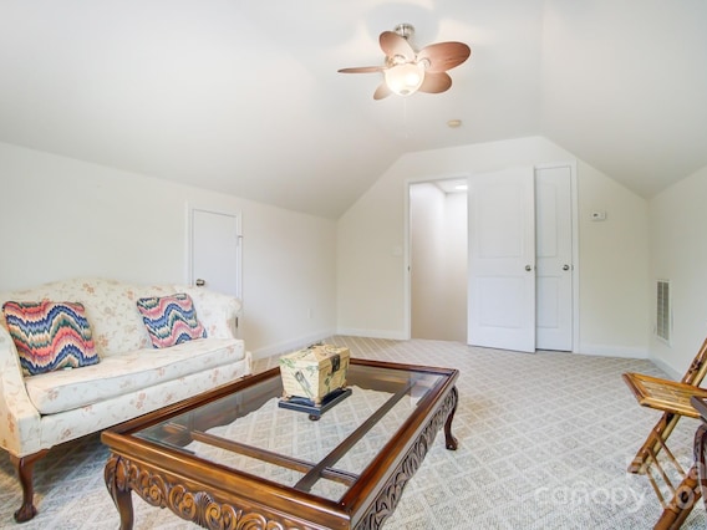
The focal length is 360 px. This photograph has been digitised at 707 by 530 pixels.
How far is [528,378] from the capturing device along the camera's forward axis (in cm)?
304

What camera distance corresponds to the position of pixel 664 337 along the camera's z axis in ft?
10.7

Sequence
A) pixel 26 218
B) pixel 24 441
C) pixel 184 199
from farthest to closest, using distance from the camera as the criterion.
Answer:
pixel 184 199
pixel 26 218
pixel 24 441

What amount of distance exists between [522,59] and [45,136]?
3.16 metres

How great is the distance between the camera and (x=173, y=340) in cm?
246

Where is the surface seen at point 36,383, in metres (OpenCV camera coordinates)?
(-1.39, 0.52, 1.59)

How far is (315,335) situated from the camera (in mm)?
4718

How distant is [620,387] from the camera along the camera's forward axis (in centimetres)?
280

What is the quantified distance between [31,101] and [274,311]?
2.68 m

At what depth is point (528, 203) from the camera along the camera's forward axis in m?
4.05

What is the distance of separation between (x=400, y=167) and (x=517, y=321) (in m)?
2.44

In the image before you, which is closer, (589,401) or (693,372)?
(693,372)

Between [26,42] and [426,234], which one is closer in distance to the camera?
[26,42]

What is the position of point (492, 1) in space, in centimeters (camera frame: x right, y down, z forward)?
(77, -147, 199)

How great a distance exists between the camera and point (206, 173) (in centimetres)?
310

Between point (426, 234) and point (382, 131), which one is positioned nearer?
point (382, 131)

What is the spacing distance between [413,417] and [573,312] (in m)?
3.56

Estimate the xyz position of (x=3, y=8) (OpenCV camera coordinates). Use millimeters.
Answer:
(-1520, -1115, 1567)

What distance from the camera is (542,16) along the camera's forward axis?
6.88 feet

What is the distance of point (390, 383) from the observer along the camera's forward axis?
179 centimetres

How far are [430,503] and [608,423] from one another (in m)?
1.41

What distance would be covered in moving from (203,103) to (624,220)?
4163 mm

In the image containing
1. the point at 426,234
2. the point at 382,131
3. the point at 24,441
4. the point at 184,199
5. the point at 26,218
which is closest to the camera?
the point at 24,441
